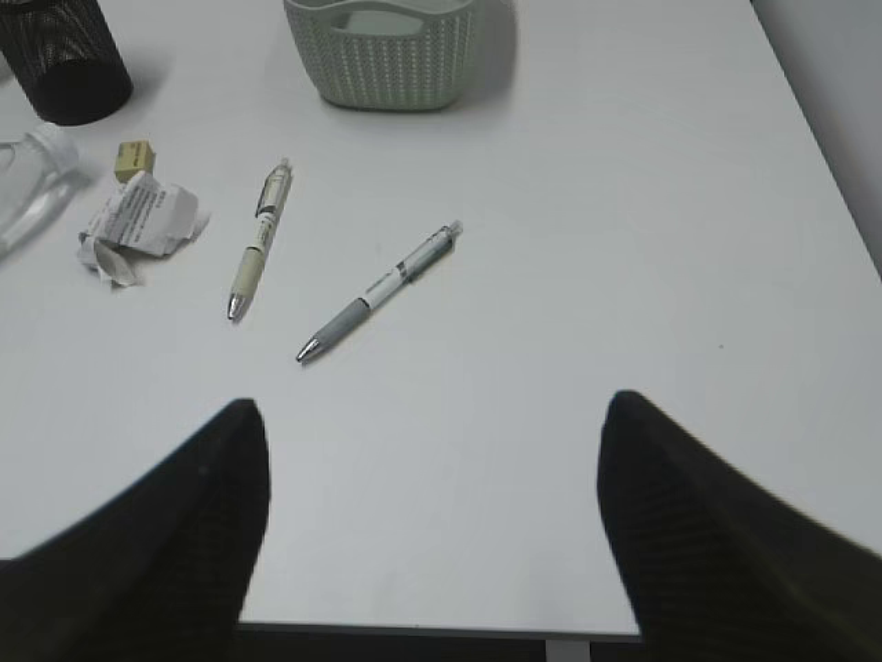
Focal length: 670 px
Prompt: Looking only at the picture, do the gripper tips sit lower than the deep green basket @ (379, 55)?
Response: Yep.

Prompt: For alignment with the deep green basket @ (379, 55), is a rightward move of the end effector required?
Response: Nope.

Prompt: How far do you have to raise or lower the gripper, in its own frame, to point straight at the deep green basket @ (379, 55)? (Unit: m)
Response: In the wrist view, the vertical jog that puts the tool tip in line with the deep green basket @ (379, 55) is 0.035m up.

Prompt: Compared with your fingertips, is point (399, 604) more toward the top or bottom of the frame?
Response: Point (399, 604) is closer to the bottom edge than the fingertips.

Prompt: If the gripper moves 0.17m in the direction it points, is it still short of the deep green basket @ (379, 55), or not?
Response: Yep.

